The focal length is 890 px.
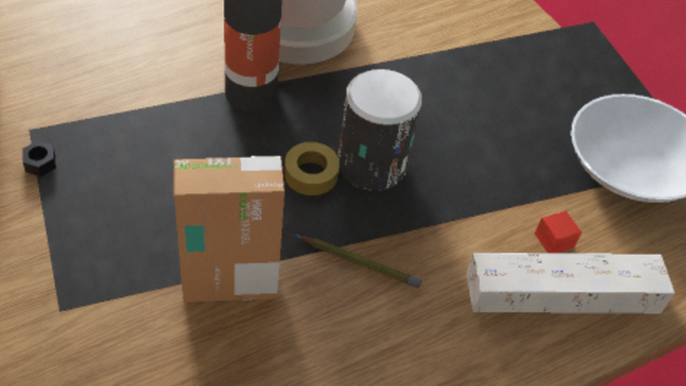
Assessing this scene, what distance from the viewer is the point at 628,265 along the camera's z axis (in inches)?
34.20

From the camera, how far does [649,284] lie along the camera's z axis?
858 mm

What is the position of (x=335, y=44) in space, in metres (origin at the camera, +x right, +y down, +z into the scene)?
(-0.009, -0.174, 1.041)

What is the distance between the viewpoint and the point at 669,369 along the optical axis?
185.6 centimetres

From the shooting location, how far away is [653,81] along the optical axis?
2.37 meters

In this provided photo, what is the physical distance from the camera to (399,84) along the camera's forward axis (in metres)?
0.89

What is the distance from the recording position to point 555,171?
98.1 centimetres

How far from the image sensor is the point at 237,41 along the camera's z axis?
915mm

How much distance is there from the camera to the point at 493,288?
83.7 cm

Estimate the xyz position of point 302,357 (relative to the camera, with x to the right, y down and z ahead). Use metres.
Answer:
(-0.037, 0.149, 0.815)

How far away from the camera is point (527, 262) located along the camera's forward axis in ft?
2.82
